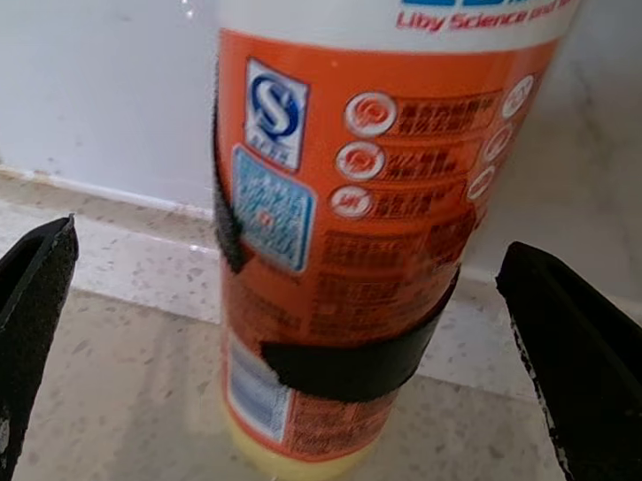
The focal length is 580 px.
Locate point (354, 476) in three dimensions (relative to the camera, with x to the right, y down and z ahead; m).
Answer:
(0.010, 0.076, 0.185)

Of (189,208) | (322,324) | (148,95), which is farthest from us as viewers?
(189,208)

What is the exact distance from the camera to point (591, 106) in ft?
0.499

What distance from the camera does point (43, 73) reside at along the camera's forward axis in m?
0.168

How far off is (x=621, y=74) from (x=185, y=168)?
4.76 inches

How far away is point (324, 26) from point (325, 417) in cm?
9.2

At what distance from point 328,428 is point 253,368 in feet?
0.082

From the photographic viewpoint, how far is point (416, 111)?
0.080m

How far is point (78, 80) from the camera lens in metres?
0.168

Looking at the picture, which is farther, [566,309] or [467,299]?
[467,299]

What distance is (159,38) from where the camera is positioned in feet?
0.509

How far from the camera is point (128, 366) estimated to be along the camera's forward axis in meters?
0.197

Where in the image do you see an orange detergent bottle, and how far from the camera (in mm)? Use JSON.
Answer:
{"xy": [366, 209], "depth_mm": 91}

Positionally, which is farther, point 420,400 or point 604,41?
point 420,400

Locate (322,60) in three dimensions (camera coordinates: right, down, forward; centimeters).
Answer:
(0.0, -2.3, 7.6)

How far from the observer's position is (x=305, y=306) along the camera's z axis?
10.8 cm

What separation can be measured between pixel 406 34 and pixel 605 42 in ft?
0.290

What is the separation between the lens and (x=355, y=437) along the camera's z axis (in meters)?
0.149
